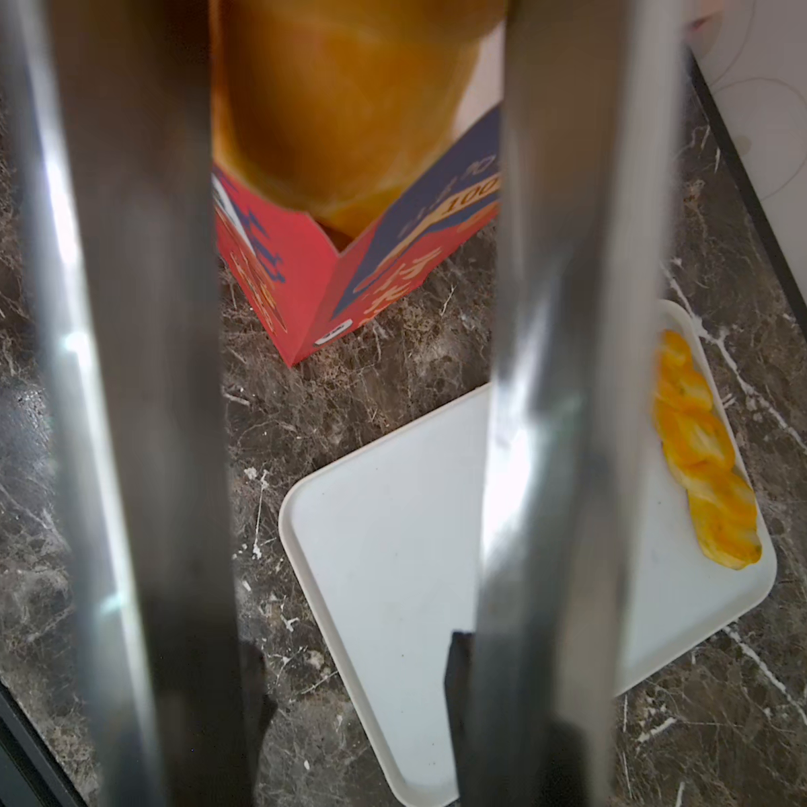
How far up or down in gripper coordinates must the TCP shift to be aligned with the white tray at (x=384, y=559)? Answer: 6.9 in down
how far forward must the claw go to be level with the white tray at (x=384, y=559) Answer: about 8.1 in
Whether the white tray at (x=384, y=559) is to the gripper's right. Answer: yes
